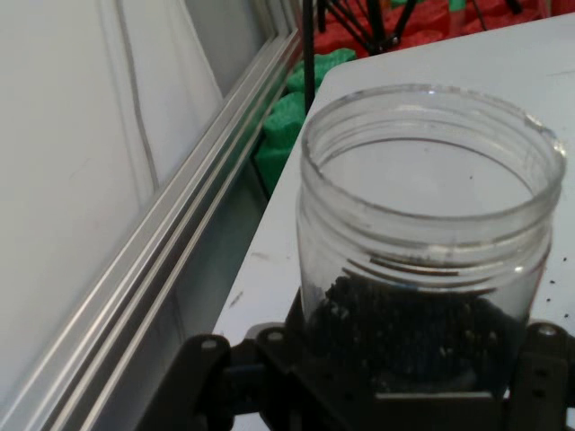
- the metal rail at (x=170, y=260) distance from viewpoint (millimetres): 630
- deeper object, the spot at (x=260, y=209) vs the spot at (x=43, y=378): spot at (x=260, y=209)
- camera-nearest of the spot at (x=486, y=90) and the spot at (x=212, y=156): spot at (x=486, y=90)
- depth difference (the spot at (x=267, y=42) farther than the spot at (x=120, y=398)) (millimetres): 474
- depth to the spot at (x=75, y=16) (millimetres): 652
